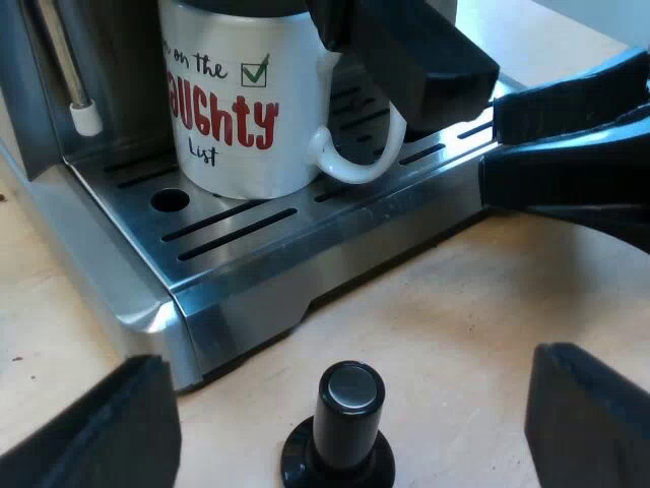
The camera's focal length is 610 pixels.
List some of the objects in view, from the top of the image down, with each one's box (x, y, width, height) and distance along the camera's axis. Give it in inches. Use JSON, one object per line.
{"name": "white mug", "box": [158, 0, 248, 199], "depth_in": 10.7}
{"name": "silver espresso machine", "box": [0, 0, 498, 390], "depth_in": 10.8}
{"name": "black coffee tamper", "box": [280, 361, 115, 127], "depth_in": 9.2}

